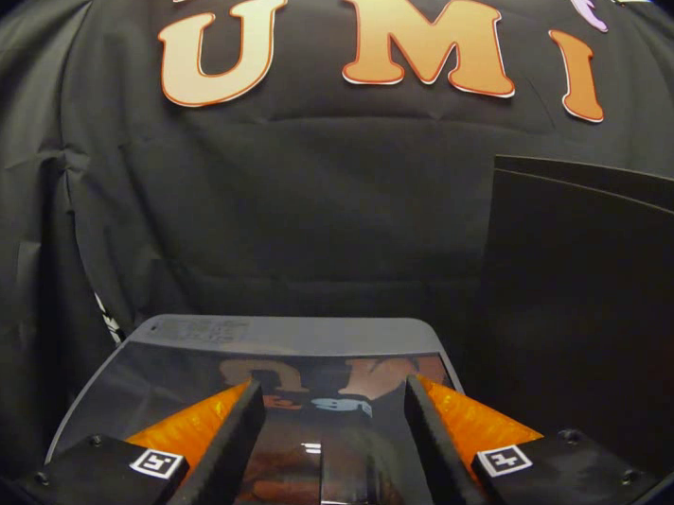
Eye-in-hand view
How far back from the lens is the surface at (213, 230) (cm)? No need to be exact. Answer in JSON.
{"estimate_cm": 44}

i need the depth for the surface at (340, 200)
(Unit: cm) No need to be exact. Answer in JSON.
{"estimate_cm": 41}

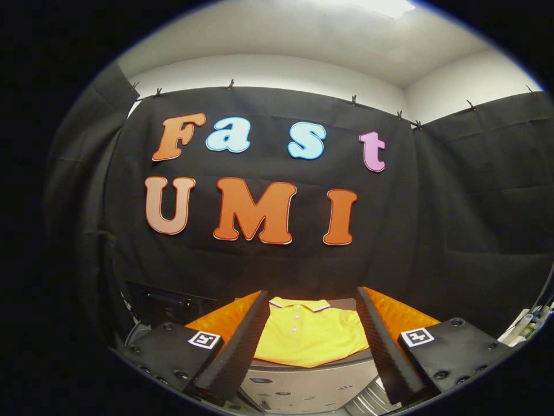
How far back from the lens is the surface at (352, 126) (cm)? No need to be exact. Answer in JSON.
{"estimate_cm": 109}

i need the depth for the yellow polo shirt located at (309, 338)
(Unit: cm) No need to be exact. Answer in JSON.
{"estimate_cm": 32}

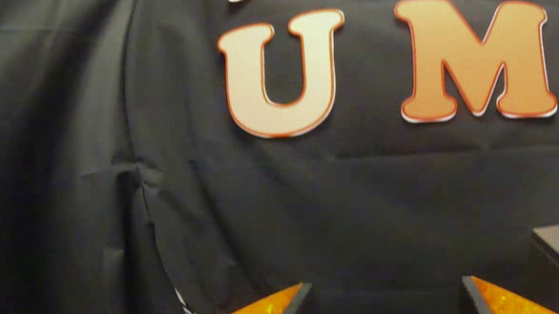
How far back from the lens is the surface at (506, 242) (cm)? No need to be exact. Answer in JSON.
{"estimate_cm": 43}

i need the depth for the surface at (366, 210)
(Unit: cm) No need to be exact. Answer in JSON.
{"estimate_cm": 54}

